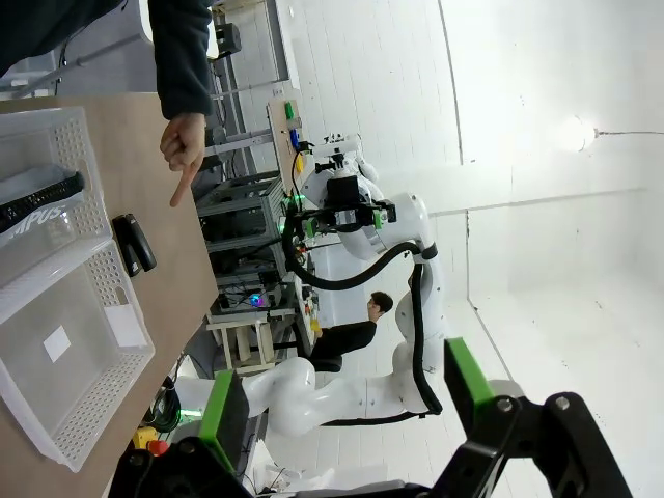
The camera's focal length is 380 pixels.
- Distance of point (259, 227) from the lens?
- 2.79 metres
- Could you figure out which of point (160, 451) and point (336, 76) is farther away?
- Point (336, 76)
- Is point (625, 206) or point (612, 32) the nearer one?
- Point (612, 32)
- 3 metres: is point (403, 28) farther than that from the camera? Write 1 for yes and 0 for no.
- 1
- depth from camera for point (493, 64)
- 3.74 metres
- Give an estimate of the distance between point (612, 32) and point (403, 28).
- 2.83 metres
